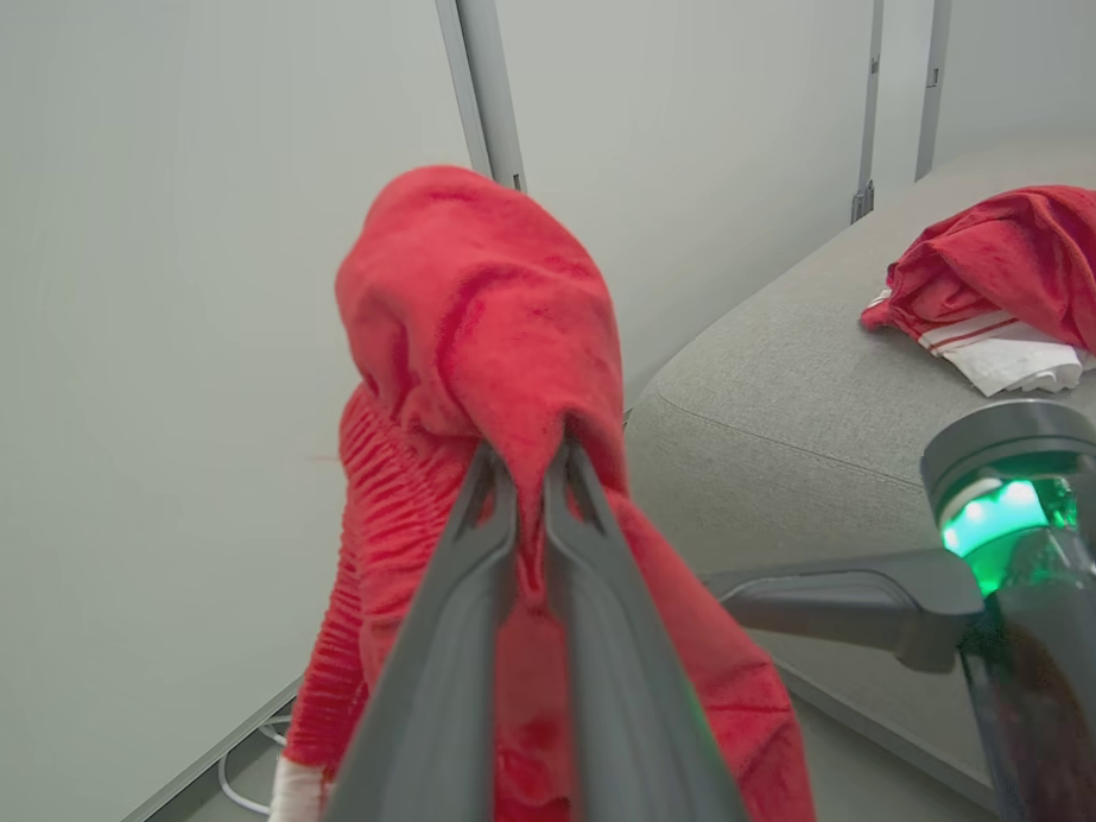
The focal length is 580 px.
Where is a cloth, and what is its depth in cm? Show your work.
Pixel: (1015, 295)
Edges: (956, 214), (1057, 390)
Span in the image = sqrt((1057 - 956)^2 + (390 - 214)^2) = 203 px
Actual span: about 14.3 cm
Depth = focal length * actual span / span in the image = 580 * 14.3 / 203 = 40.9 cm
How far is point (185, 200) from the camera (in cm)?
46.4
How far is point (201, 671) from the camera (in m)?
0.574
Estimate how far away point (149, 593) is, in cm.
51.9
